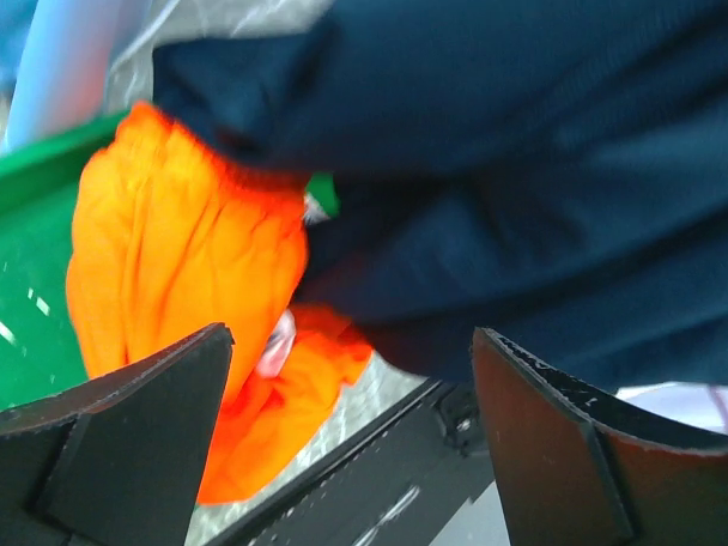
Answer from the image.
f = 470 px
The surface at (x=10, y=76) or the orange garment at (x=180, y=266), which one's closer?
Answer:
The orange garment at (x=180, y=266).
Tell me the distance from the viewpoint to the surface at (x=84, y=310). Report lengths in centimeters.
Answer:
29.1 centimeters.
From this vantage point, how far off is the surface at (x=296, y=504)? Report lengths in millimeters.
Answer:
392 millimeters.
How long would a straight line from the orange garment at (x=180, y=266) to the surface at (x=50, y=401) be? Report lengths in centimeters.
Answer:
19.0 centimeters.
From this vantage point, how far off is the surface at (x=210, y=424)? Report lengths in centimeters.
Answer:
12.9 centimeters.
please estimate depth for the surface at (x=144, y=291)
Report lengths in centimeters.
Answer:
27.1 centimeters.
